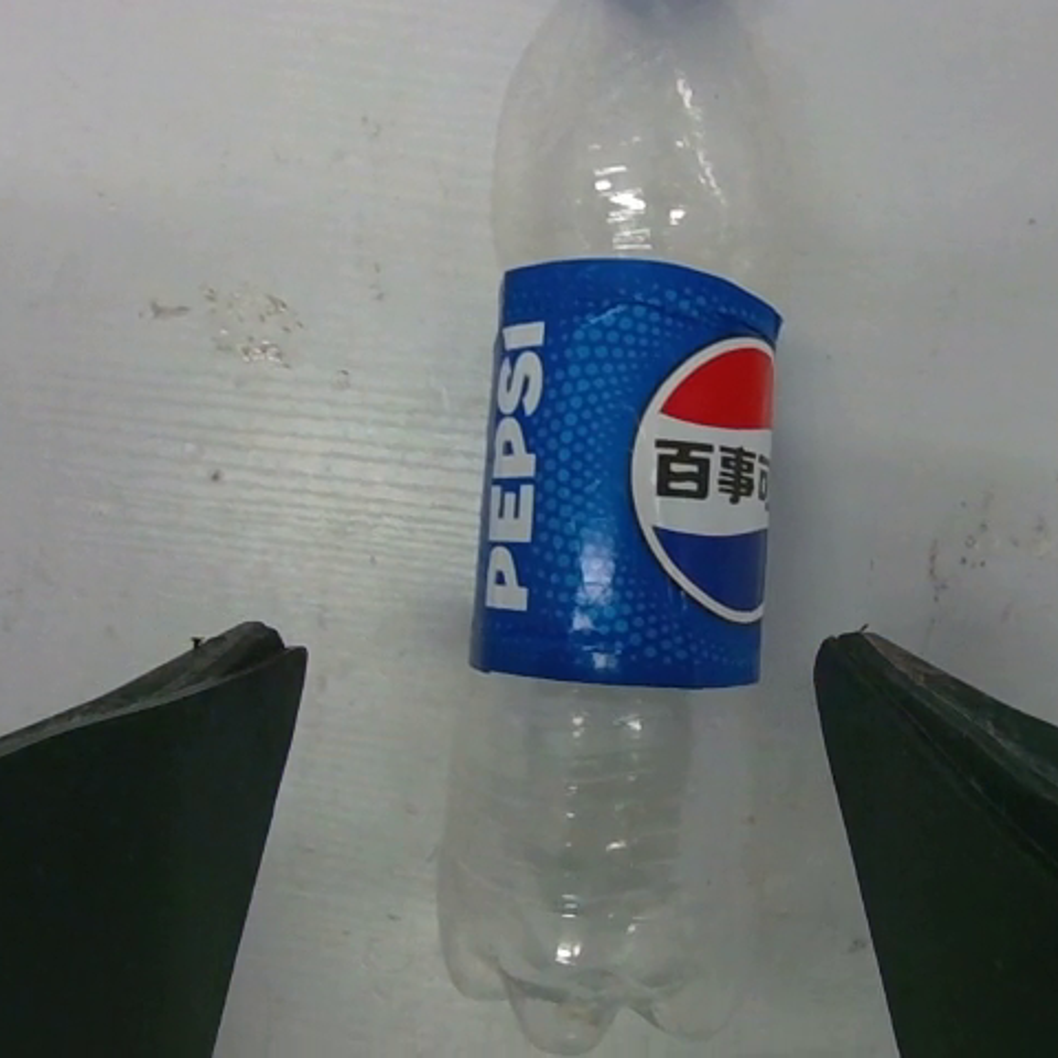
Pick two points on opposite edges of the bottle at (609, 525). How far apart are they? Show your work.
Actual span ≈ 5.3 cm
Edges: (482, 520), (766, 532)
Span in pixels = √((766 - 482)² + (532 - 520)²) = 284 px
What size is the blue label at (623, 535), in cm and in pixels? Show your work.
Actual span ≈ 7.7 cm
Edges: (613, 684), (643, 260)
Span in pixels = √((643 - 613)² + (684 - 260)²) = 425 px
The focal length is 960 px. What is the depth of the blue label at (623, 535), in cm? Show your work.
Depth = focal length · actual span / span in pixels = 960 · 7.7 / 425 = 17.4 cm
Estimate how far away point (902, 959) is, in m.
0.11
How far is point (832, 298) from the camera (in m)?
0.22
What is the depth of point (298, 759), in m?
0.23
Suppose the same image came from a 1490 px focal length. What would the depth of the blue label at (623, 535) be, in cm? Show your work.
Depth = focal length · actual span / span in pixels = 1490 · 7.7 / 425 = 27.0 cm
